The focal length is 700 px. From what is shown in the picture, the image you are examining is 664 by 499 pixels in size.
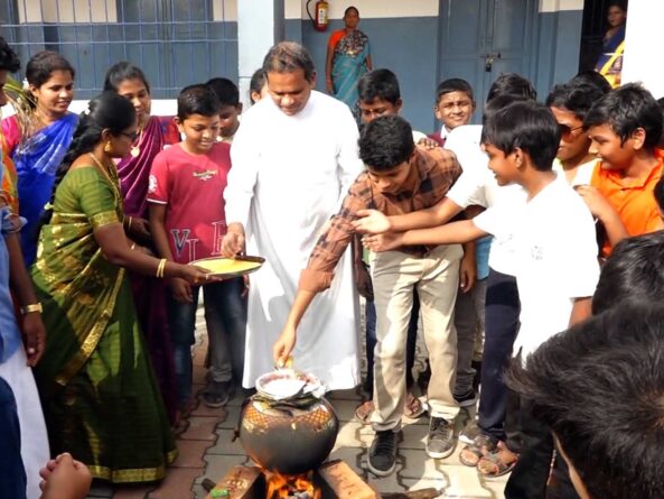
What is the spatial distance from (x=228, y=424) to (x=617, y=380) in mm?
2916

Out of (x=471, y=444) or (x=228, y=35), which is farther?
(x=228, y=35)

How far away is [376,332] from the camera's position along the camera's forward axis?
3.20m

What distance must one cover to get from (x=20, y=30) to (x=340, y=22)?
3.91 meters

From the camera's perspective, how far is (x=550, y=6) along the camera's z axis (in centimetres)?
861

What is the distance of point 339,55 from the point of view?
8374mm

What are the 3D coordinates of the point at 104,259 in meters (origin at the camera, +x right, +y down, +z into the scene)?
(-0.91, 0.04, 2.74)

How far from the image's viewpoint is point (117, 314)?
281 centimetres

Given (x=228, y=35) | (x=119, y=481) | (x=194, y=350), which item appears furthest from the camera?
(x=228, y=35)

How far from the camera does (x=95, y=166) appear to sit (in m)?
2.60

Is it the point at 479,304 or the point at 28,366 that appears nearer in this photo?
the point at 28,366

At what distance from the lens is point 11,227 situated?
2.28 meters

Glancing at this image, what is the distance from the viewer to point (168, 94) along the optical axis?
27.9 ft

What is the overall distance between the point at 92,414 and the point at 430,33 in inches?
278

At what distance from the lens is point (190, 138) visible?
3385mm

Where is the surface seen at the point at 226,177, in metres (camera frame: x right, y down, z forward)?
(-0.53, -0.36, 3.49)

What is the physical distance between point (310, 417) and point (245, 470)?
0.36 meters

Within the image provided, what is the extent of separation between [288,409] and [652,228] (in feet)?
5.02

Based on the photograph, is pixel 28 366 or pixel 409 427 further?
pixel 409 427

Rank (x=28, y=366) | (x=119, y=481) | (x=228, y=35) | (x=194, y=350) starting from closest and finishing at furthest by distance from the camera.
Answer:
(x=28, y=366), (x=119, y=481), (x=194, y=350), (x=228, y=35)

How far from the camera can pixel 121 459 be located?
2.89 meters

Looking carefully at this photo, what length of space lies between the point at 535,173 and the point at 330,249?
868 mm

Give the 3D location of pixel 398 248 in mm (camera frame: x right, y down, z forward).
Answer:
(286, -5, 3071)
